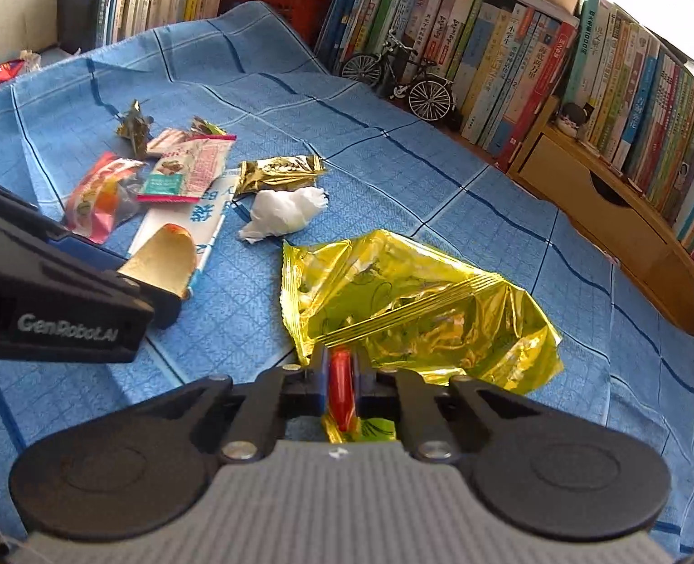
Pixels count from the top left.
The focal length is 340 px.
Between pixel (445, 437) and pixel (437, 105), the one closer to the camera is pixel (445, 437).
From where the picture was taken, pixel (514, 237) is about 12.0 inches away.
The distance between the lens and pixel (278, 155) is 11.3 inches.
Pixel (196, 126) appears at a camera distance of 10.4 inches.
